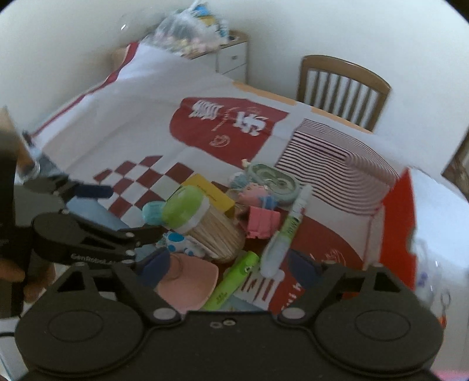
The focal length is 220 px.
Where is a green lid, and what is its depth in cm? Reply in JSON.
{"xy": [181, 207], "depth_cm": 18.9}
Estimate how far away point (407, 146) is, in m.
0.857
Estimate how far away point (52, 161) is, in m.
0.355
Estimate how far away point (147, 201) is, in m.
0.284
